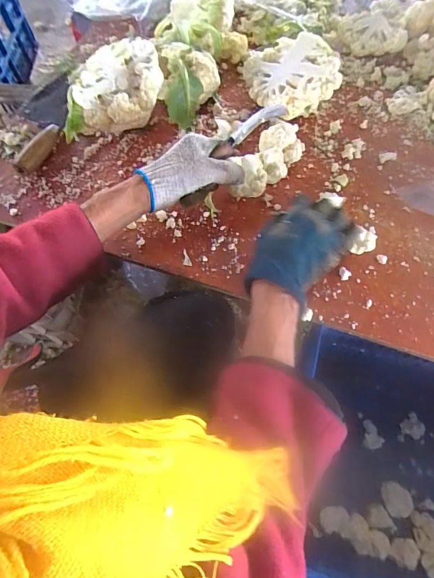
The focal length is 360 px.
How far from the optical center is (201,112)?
606 millimetres

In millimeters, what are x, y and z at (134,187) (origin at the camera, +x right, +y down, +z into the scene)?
(-97, -120, 429)

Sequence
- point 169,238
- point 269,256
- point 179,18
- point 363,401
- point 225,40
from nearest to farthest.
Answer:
point 269,256, point 169,238, point 179,18, point 225,40, point 363,401

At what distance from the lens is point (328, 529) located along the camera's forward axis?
2.048ft

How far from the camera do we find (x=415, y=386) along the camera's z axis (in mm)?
711

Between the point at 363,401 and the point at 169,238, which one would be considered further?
the point at 363,401

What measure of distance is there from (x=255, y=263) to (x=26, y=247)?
251mm

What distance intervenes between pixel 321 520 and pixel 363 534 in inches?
2.73

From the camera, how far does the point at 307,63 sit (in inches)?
21.17

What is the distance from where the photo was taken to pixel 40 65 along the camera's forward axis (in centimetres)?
122.5

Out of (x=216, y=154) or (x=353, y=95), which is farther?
(x=353, y=95)

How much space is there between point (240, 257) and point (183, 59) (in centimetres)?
33.4

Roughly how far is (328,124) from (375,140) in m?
0.077

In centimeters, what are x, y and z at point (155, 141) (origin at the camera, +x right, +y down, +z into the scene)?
(-9.9, -23.8, 58.3)

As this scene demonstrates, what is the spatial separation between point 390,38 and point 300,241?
1.616 ft

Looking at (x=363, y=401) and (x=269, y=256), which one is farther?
(x=363, y=401)

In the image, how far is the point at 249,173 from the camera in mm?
470

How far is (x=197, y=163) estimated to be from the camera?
17.09 inches

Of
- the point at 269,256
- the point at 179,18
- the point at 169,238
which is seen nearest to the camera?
the point at 269,256

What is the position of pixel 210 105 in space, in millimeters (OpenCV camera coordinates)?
(-11, -310, 613)

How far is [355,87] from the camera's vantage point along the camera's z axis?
63.4 cm

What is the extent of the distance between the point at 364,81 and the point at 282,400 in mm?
584

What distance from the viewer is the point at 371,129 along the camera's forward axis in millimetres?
580
